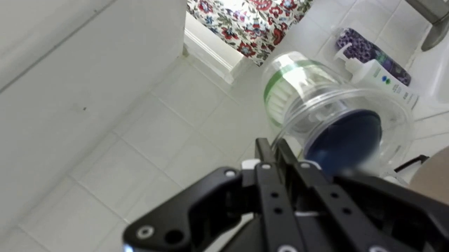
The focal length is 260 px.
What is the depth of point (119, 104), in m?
0.475
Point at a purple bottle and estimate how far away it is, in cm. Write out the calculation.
Pixel: (363, 51)
Edge pixels: (339, 35), (408, 84)
Apparent span = √((408 − 339)² + (84 − 35)²) = 85 px
True span ≈ 22.0 cm
Depth = focal length × true span / apparent span = 260 × 22.0 / 85 = 67.3 cm
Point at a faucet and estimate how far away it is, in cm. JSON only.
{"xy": [432, 11], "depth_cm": 75.0}
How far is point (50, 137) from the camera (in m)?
0.350
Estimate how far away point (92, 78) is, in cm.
34.1
